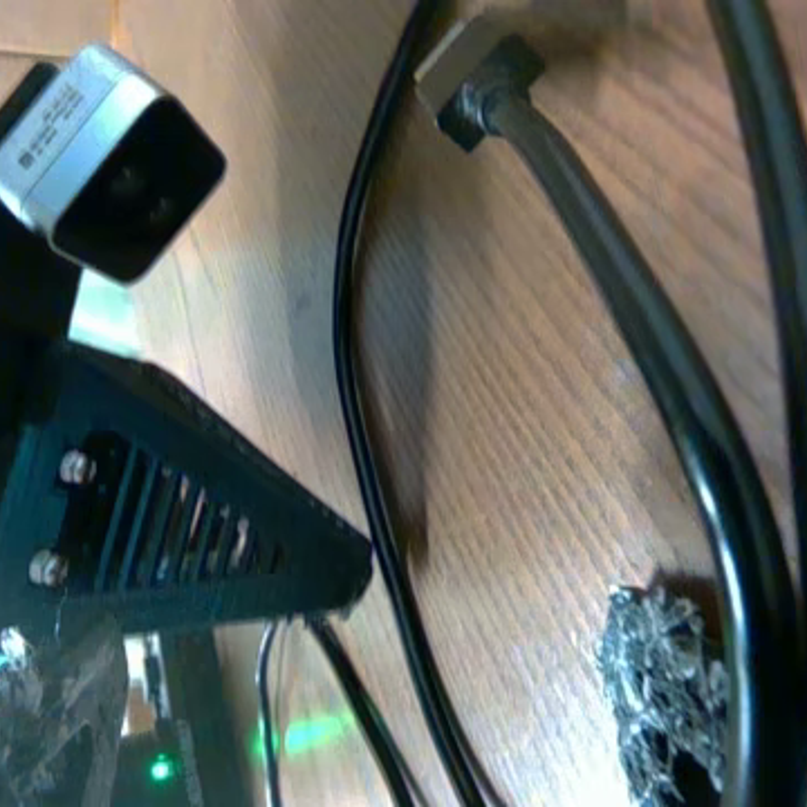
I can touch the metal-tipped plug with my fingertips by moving 1.6cm to the right, 7.2cm up and 3.3cm forward.
